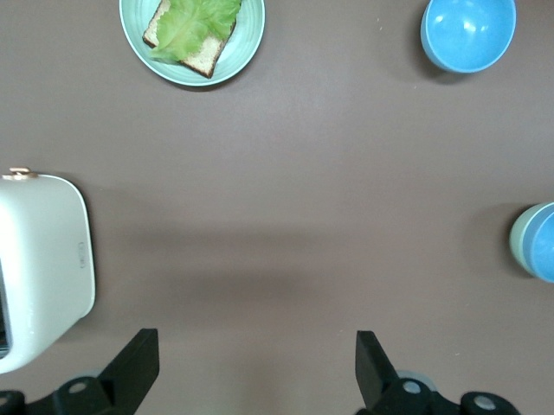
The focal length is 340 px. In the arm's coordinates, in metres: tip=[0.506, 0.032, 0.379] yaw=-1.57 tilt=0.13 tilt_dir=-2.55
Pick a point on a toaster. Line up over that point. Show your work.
Toaster: at (47, 267)
Going straight down, the gripper lands at: (255, 204)
Error right in the image ≈ -0.259 m
Error up in the image ≈ -0.050 m
Image right, in the arm's axes = (cos(yaw), sin(yaw)) = (cos(-1.57), sin(-1.57)) = (0.001, -1.000)
Image up, in the arm's axes = (-sin(yaw), cos(yaw)) = (1.000, 0.001)
Move = error right · image right + error up · image up = -0.259 · (0.001, -1.000) + (-0.050) · (1.000, 0.001) = (-0.050, 0.259) m
Target = tip + move = (0.506, 0.032) + (-0.050, 0.259) = (0.456, 0.291) m
Distance to move = √((-0.050)² + 0.259²) = 0.264 m
Lined up already (within 0.02 m)? 0.264 ≥ 0.02, so no
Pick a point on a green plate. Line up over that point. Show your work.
Green plate: at (245, 47)
Going straight down, the gripper lands at: (255, 204)
Error right in the image ≈ -0.008 m
Error up in the image ≈ 0.233 m
Image right, in the arm's axes = (cos(yaw), sin(yaw)) = (cos(-1.57), sin(-1.57)) = (0.001, -1.000)
Image up, in the arm's axes = (-sin(yaw), cos(yaw)) = (1.000, 0.001)
Move = error right · image right + error up · image up = -0.008 · (0.001, -1.000) + 0.233 · (1.000, 0.001) = (0.233, 0.008) m
Target = tip + move = (0.506, 0.032) + (0.233, 0.008) = (0.739, 0.040) m
Distance to move = √(0.233² + 0.008²) = 0.233 m
Lined up already (within 0.02 m)? 0.233 ≥ 0.02, so no
